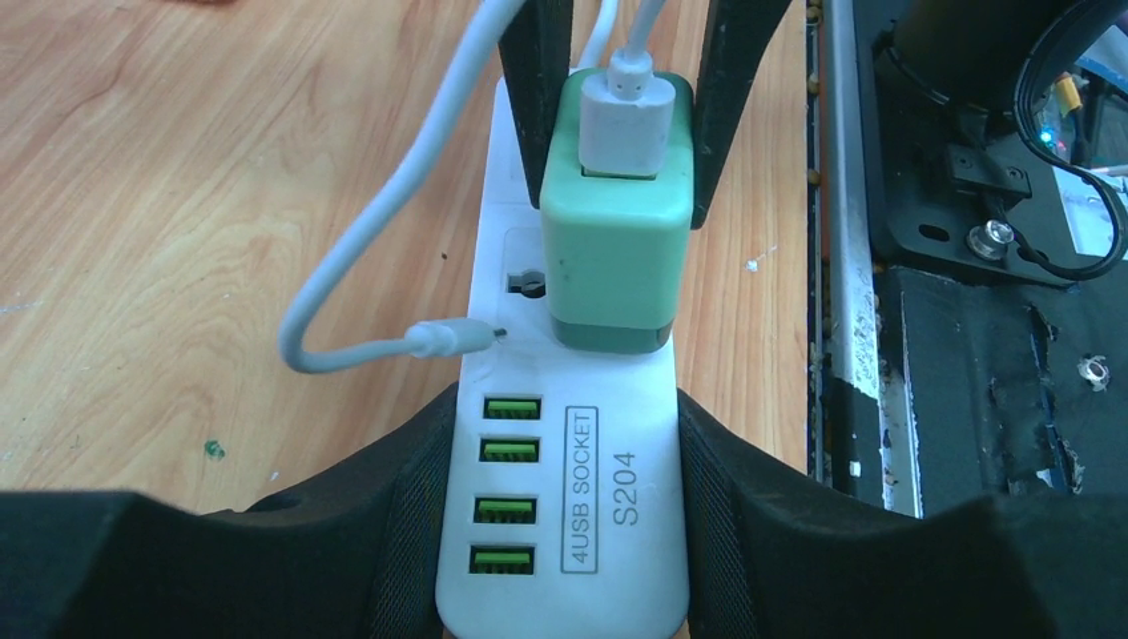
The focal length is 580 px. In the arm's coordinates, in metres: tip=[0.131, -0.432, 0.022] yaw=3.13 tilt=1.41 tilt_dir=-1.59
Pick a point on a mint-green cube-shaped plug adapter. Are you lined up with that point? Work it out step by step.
Mint-green cube-shaped plug adapter: pixel (612, 218)
Where the gripper would land if lowered vertically: (571, 396)
Offset right in the image ≈ 0.000 m
Offset up in the image ≈ 0.001 m
Image right, in the arm's axes = (cos(yaw), sin(yaw)) = (cos(3.13), sin(3.13)) = (-1.000, 0.012)
Image up, in the arm's axes = (-sin(yaw), cos(yaw)) = (-0.012, -1.000)
Move = offset right · image right + offset up · image up = 0.000 · (-1.000, 0.012) + 0.001 · (-0.012, -1.000) = (0.000, -0.001) m
New position = tip + move = (0.131, -0.432) + (0.000, -0.001) = (0.131, -0.433) m
Length of the move = √(0.000² + (-0.001)²) = 0.001 m
Lined up (within 0.02 m)? 0.001 < 0.02, so yes
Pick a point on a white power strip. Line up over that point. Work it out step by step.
White power strip: pixel (585, 578)
Where the gripper would land if lowered vertically: (571, 396)
Offset right in the image ≈ 0.002 m
Offset up in the image ≈ -0.046 m
Image right, in the arm's axes = (cos(yaw), sin(yaw)) = (cos(3.13), sin(3.13)) = (-1.000, 0.012)
Image up, in the arm's axes = (-sin(yaw), cos(yaw)) = (-0.012, -1.000)
Move = offset right · image right + offset up · image up = 0.002 · (-1.000, 0.012) + (-0.046) · (-0.012, -1.000) = (-0.001, 0.046) m
New position = tip + move = (0.131, -0.432) + (-0.001, 0.046) = (0.130, -0.386) m
Length of the move = √((-0.001)² + 0.046²) = 0.046 m
Lined up before moving (within 0.02 m)? 0.046 ≥ 0.02, so no
